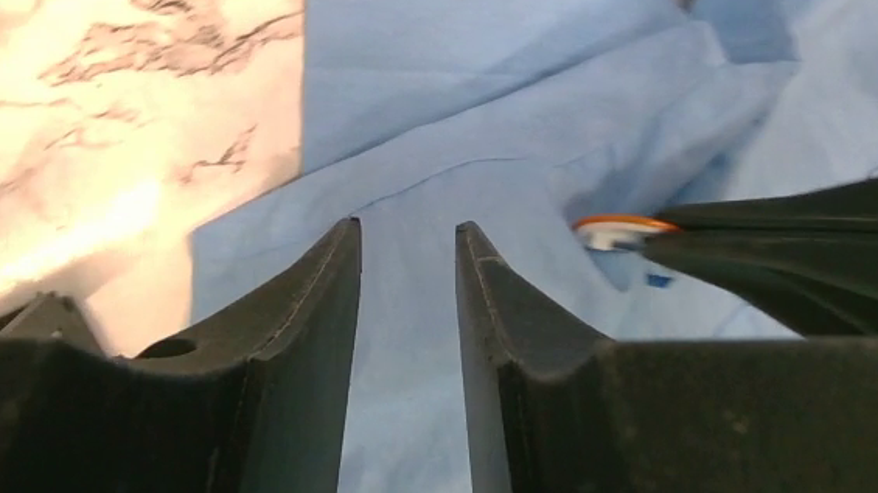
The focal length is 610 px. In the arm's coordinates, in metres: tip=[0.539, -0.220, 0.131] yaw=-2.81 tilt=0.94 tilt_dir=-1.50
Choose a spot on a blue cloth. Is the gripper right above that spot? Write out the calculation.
Blue cloth: at (510, 76)
Going straight down, the gripper lands at: (331, 209)
Error right in the picture ≈ 0.080 m
Error up in the picture ≈ 0.057 m
Picture right, in the arm's axes = (cos(yaw), sin(yaw)) = (cos(-2.81), sin(-2.81)) = (-0.946, -0.326)
Picture up, in the arm's axes = (-sin(yaw), cos(yaw)) = (0.326, -0.946)
Move = error right × picture right + error up × picture up = 0.080 × (-0.946, -0.326) + 0.057 × (0.326, -0.946) = (-0.057, -0.080) m
New position = tip + move = (0.539, -0.220) + (-0.057, -0.080) = (0.482, -0.300) m
Distance to move = √((-0.057)² + (-0.080)²) = 0.098 m
Lined up (within 0.02 m)? 0.098 ≥ 0.02, so no
